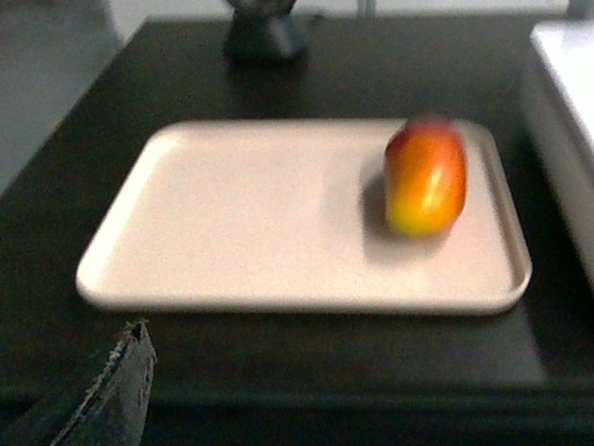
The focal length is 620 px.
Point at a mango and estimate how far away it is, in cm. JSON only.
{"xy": [427, 173], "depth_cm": 42.6}
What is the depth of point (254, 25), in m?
0.697
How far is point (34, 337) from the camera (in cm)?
38.8
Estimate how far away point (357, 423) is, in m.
0.356
